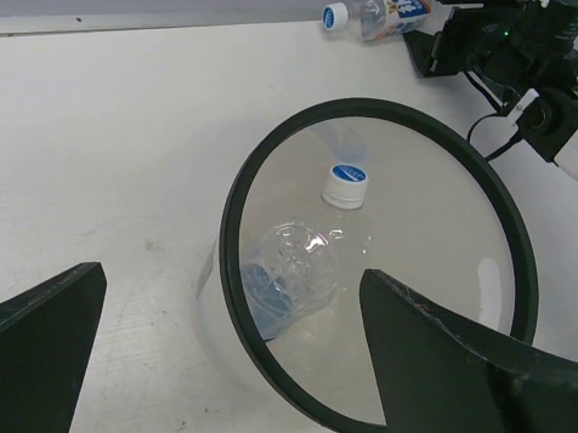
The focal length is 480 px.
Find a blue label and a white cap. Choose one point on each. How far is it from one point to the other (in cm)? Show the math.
Blue label: pixel (409, 5), depth: about 59.2 cm
White cap: pixel (344, 192), depth: about 34.5 cm
Gap in the image plane: about 28.3 cm
Depth gap = 59.2 - 34.5 = 24.7 cm
Distance = sqrt(gap in the image plane^2 + depth gap^2) = sqrt(28.3^2 + 24.7^2) = 37.6 cm
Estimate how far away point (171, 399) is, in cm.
44.6
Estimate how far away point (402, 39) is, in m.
0.653
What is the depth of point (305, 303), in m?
0.300
